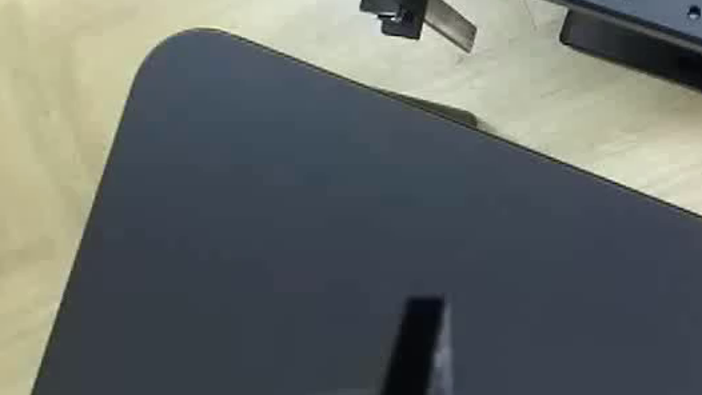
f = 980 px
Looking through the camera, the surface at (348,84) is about 26 in away.
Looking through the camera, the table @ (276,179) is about 27 in away.
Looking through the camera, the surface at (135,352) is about 28 in away.
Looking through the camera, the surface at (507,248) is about 24 in away.
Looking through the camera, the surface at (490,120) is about 56 in away.
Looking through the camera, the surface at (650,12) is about 17 in away.
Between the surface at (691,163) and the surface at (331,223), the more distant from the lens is the surface at (691,163).
